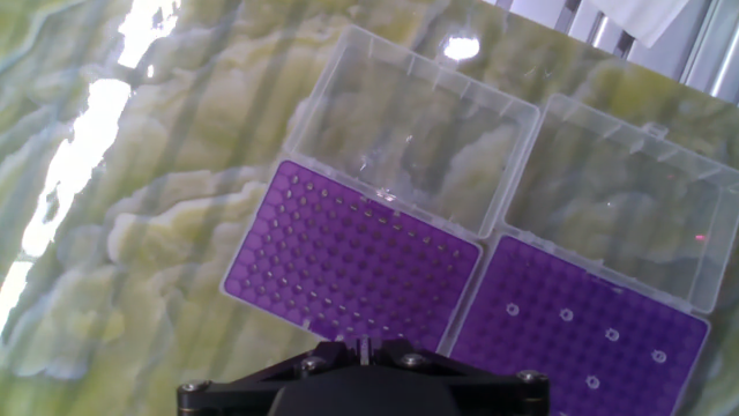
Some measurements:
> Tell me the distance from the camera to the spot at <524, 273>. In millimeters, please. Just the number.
275
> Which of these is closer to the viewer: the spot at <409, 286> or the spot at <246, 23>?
spot at <409, 286>
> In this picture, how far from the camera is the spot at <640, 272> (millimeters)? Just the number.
317
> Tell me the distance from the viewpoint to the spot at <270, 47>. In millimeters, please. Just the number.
326
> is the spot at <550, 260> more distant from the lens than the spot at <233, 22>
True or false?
False.
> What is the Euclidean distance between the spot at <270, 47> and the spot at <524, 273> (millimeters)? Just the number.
203
